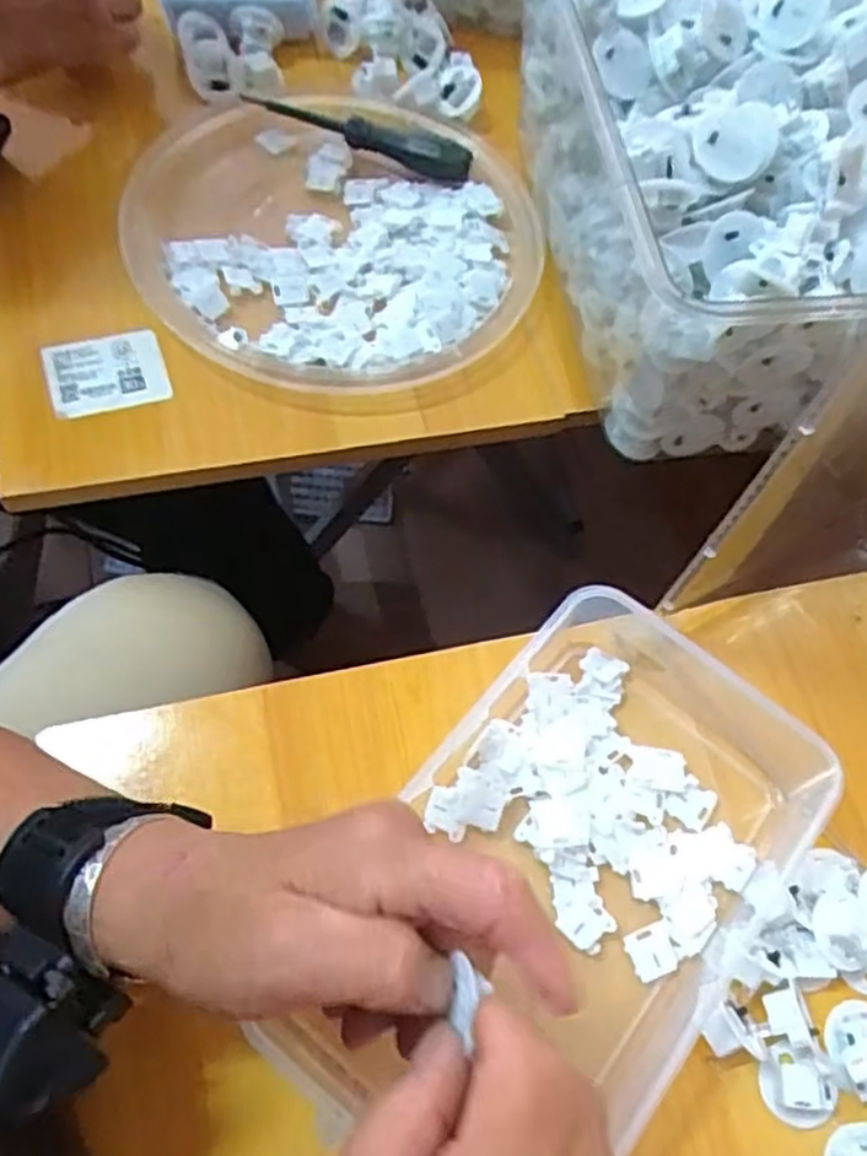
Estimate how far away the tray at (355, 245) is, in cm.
51.3
